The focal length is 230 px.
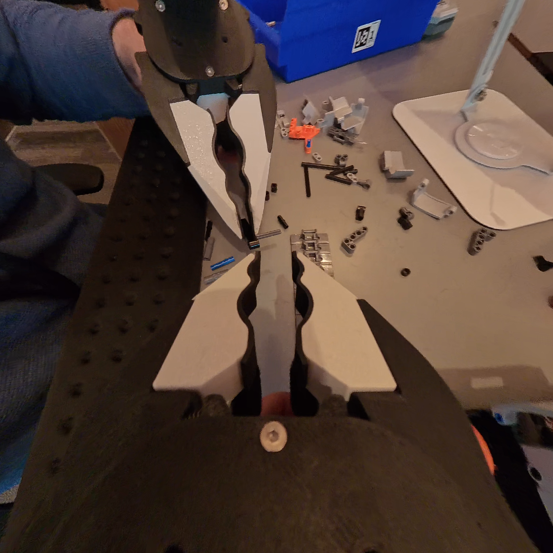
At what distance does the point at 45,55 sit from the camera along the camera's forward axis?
23.0 centimetres

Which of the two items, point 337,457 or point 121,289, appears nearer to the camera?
point 337,457

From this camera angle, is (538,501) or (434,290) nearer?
(538,501)

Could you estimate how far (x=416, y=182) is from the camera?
26.9cm

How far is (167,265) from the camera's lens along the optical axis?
20.4 cm

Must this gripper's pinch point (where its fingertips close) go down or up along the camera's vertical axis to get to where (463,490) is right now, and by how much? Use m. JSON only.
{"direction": "down", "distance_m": 0.057}

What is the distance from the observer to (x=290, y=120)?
1.054 ft

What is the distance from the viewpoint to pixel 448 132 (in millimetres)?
299

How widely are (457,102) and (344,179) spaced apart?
225 millimetres

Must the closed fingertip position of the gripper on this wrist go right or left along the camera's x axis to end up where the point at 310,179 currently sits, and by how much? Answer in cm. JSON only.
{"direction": "right", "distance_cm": 4.0}

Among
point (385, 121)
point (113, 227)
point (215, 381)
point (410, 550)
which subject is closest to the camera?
point (410, 550)

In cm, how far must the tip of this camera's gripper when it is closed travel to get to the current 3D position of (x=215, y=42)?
14.9

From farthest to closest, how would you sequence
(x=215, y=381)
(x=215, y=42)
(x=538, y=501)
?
(x=215, y=42) → (x=538, y=501) → (x=215, y=381)

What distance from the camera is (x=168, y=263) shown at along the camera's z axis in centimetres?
20.5

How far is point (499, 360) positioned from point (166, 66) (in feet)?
1.071

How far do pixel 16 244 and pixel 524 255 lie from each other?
45.7 cm

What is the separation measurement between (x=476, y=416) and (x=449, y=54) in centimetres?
54.0

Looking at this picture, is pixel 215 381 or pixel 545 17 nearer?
pixel 215 381

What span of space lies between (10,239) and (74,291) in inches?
2.35

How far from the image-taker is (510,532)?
4.1 centimetres

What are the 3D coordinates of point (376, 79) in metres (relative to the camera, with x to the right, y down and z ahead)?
(0.155, -0.305, 0.359)

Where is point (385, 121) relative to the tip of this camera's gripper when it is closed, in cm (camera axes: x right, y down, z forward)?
(14.8, -19.7, 16.4)

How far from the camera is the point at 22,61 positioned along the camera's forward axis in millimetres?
236

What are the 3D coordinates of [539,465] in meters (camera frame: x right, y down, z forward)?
(0.133, 0.095, 0.117)

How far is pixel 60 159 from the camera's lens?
1.445m

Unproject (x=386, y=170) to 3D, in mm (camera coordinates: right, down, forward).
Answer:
(129, -124, 272)

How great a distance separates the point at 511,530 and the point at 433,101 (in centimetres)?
44.7
